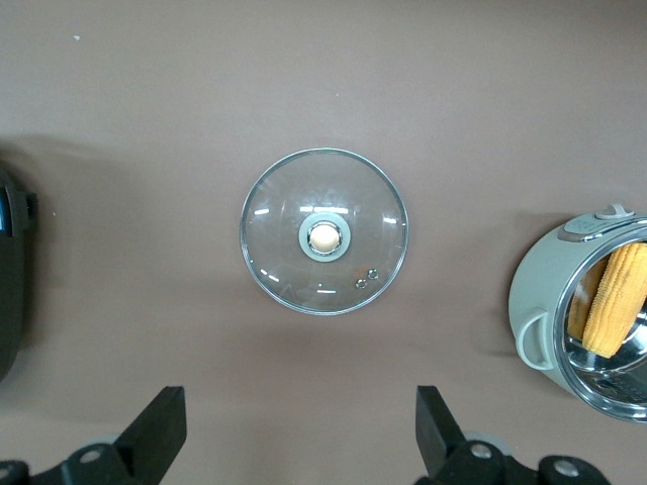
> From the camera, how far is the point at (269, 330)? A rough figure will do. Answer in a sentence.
The camera is 58 cm from the point at (269, 330).
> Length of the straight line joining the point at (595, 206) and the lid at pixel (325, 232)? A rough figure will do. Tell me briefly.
Around 40 cm.
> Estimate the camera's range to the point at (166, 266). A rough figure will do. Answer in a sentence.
I'd say 57 cm.
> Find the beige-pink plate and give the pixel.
I can't see the beige-pink plate here.
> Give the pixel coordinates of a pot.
(535, 303)
